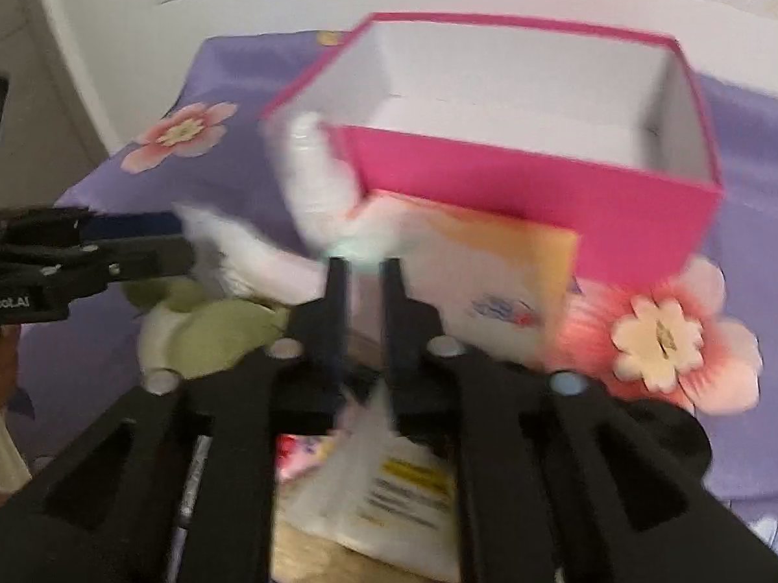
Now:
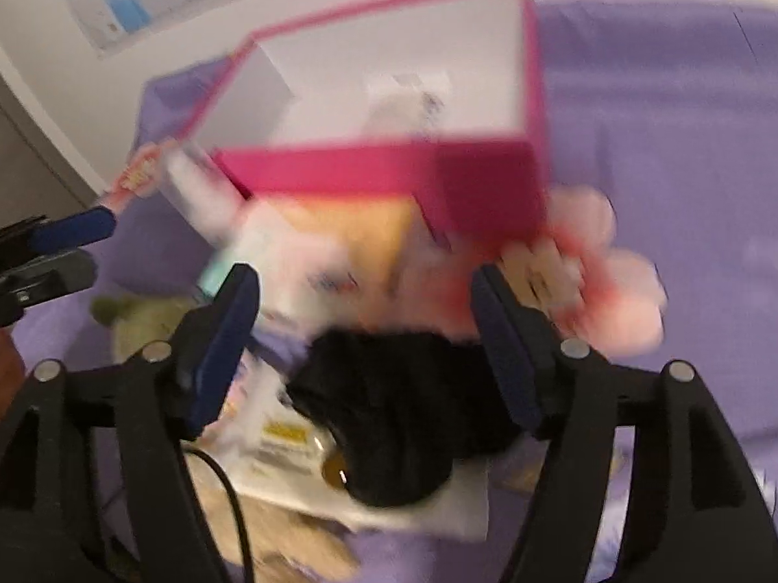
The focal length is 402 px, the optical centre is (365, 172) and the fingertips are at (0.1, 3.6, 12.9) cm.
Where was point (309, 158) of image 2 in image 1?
[461, 158]
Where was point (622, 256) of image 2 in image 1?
[732, 323]
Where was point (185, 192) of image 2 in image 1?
[296, 167]
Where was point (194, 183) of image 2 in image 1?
[311, 159]
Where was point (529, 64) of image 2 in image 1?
[700, 121]
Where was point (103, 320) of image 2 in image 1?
[142, 305]
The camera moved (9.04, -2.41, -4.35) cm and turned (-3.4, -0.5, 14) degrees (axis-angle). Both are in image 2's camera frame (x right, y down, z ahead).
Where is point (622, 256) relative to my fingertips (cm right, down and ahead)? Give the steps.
In image 1: (732, 323)
Lens distortion: too large to triangulate
Depth ~ 20.1 cm
Right of the camera ~ 15.4 cm
Down from the camera ~ 5.1 cm
From the fingertips = (right, down, depth) - fingertips = (15.4, 5.1, 20.1) - (0.1, 3.6, 12.9) = (15.3, 1.5, 7.2) cm
Between the fingers? no
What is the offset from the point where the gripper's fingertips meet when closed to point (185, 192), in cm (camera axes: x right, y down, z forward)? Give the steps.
In image 1: (296, 167)
Lens distortion: too large to triangulate
Depth ~ 25.9 cm
Right of the camera ~ -12.5 cm
Down from the camera ~ 1.4 cm
From the fingertips = (right, down, depth) - fingertips = (-12.5, 1.4, 25.9) - (0.1, 3.6, 12.9) = (-12.6, -2.2, 13.0) cm
Between the fingers? no
